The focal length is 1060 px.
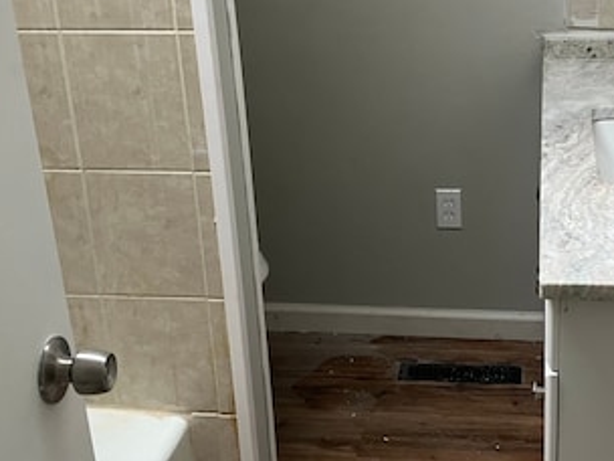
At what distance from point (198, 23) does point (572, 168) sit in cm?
69

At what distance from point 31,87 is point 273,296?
1304mm

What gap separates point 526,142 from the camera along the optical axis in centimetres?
269

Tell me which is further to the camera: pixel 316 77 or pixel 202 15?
pixel 316 77

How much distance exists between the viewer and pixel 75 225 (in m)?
2.01

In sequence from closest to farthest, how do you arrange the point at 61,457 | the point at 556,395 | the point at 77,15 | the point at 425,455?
the point at 61,457
the point at 556,395
the point at 77,15
the point at 425,455

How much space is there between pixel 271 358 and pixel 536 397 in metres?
0.74

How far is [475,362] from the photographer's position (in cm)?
285

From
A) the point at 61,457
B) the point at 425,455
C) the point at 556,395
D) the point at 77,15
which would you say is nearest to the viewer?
the point at 61,457

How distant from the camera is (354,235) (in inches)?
115

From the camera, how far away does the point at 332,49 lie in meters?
2.70

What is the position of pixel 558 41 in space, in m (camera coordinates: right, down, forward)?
(0.60, -0.45, 2.51)

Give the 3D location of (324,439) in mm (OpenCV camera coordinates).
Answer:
(43, 508, 2590)

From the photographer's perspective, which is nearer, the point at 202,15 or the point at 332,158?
the point at 202,15

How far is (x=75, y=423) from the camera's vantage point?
1.14 metres

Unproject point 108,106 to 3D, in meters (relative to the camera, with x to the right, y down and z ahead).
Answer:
(-0.34, -0.22, 1.89)

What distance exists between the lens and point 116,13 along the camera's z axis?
5.96 feet

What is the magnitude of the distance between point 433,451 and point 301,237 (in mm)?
752

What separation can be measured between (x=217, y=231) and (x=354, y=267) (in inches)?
42.2

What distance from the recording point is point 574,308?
58.7 inches

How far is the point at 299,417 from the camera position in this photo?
2.68 metres

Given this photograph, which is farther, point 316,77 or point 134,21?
point 316,77

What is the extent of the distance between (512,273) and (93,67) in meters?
1.42
